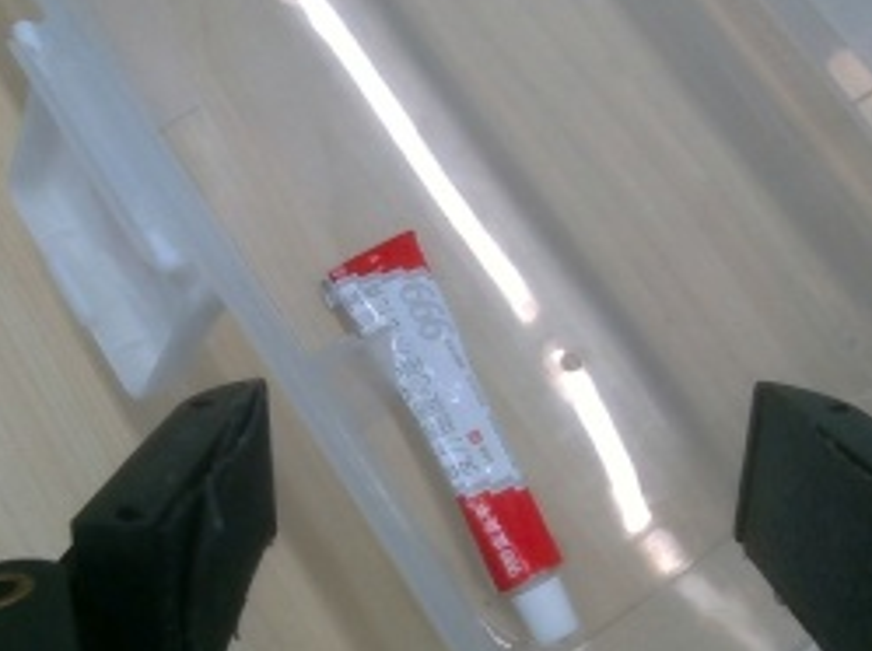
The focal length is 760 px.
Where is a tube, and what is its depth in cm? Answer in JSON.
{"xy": [383, 292], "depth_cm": 22.8}
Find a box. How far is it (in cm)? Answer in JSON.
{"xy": [740, 183], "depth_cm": 25.3}
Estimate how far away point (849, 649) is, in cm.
8.0
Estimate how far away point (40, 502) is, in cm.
22.8
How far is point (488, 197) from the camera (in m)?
0.25
